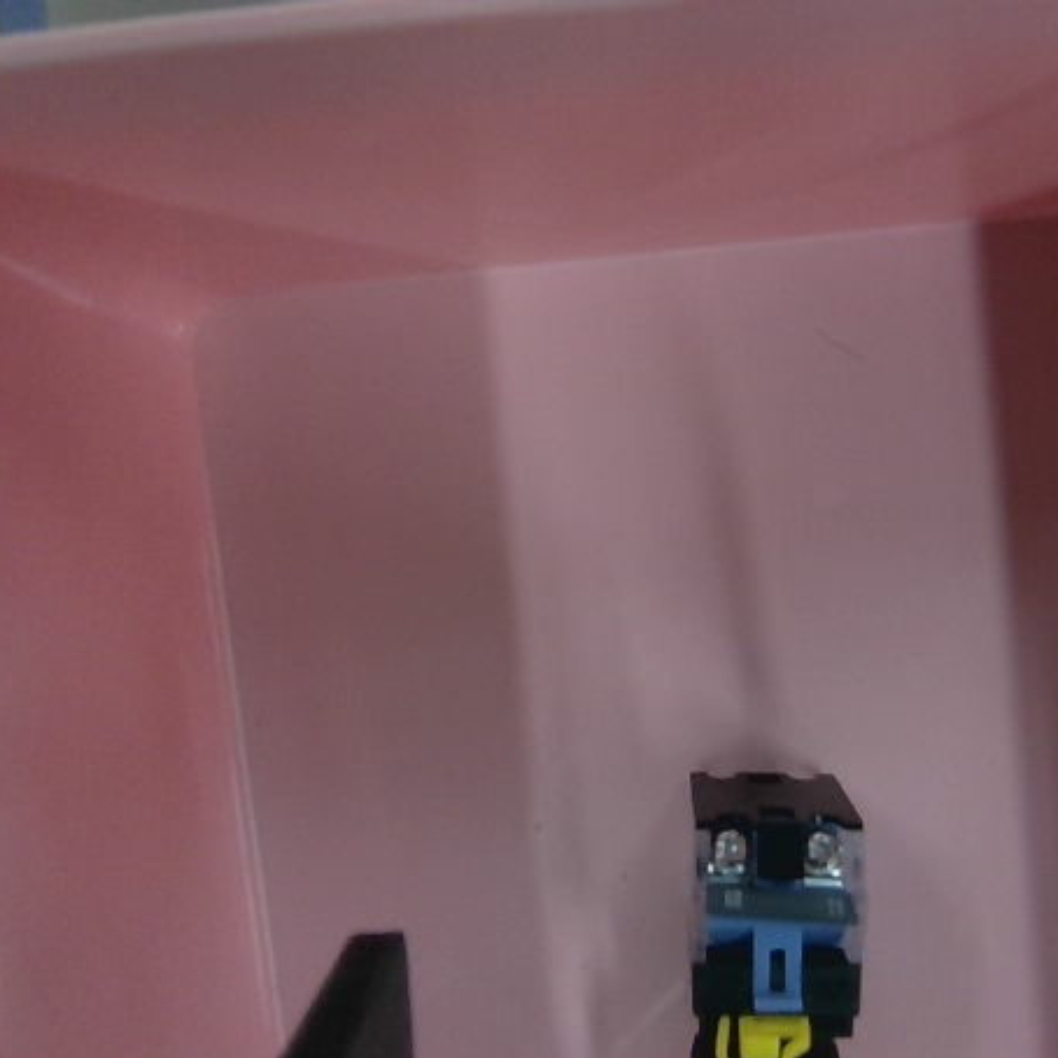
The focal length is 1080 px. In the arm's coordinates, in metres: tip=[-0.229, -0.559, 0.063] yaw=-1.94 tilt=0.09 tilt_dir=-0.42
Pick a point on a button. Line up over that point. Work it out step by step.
Button: pixel (774, 933)
Where the gripper would land: (721, 898)
Gap right in the picture ≈ 0.009 m
Gap up in the picture ≈ -0.006 m
Picture right, in the arm's axes = (cos(yaw), sin(yaw)) = (cos(-1.94), sin(-1.94)) = (-0.361, -0.933)
Picture up, in the arm's axes = (-sin(yaw), cos(yaw)) = (0.933, -0.361)
Move = gap right × picture right + gap up × picture up = 0.009 × (-0.361, -0.933) + (-0.006) × (0.933, -0.361) = (-0.009, -0.006) m
New position = tip + move = (-0.229, -0.559) + (-0.009, -0.006) = (-0.238, -0.565) m
Length of the move = √((-0.009)² + (-0.006)²) = 0.011 m
Lined up before the move (within 0.02 m)? 0.011 < 0.02, so yes
